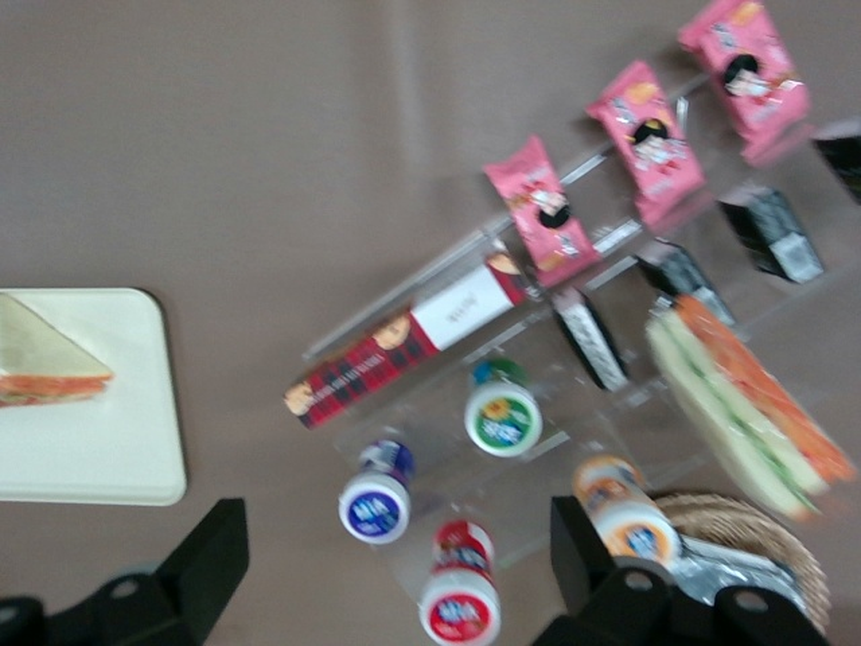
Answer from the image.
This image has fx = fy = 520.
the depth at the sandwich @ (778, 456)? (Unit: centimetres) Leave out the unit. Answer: 31.2
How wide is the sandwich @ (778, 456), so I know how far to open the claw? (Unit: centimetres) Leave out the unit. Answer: 5.9
